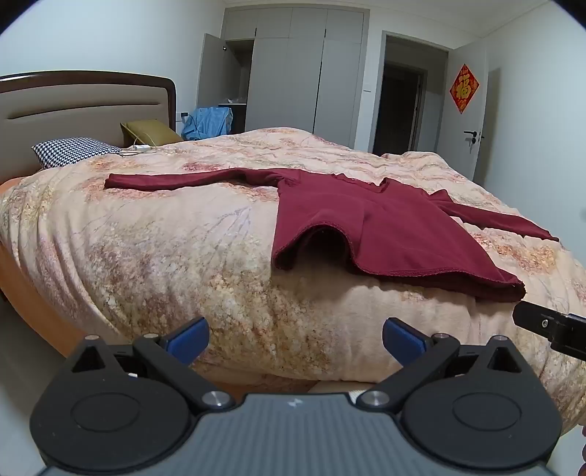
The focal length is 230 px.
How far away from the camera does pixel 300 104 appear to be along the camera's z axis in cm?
244.6

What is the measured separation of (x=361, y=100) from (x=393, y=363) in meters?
3.016

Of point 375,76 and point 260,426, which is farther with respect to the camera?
point 375,76

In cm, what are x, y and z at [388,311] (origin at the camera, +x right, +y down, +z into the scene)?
(7.4, 5.2, 15.9)

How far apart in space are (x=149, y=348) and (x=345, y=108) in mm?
3020

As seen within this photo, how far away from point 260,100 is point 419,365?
3.056m

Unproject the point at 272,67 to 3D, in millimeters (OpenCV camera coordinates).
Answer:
(-261, -2235, 2205)

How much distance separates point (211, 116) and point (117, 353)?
99.20 inches

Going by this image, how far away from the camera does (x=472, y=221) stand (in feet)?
1.240

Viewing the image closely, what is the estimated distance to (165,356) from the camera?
0.068 meters

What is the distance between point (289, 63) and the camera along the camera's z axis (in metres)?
2.166

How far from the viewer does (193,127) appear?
1.968m

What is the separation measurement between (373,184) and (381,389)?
0.556 metres

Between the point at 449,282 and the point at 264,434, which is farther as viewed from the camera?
the point at 449,282

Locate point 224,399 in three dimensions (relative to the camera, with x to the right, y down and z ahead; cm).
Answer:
(-2.0, 4.4, 5.1)

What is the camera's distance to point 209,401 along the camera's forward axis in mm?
49

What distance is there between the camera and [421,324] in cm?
15.6

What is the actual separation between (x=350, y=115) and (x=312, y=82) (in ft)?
2.086

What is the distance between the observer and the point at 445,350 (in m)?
0.068

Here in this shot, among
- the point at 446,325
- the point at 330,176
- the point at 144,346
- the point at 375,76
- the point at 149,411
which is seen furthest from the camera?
the point at 375,76

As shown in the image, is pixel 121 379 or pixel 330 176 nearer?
pixel 121 379

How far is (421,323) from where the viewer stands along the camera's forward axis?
6.13 inches

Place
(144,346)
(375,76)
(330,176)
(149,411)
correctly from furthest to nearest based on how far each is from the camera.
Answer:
1. (375,76)
2. (330,176)
3. (144,346)
4. (149,411)
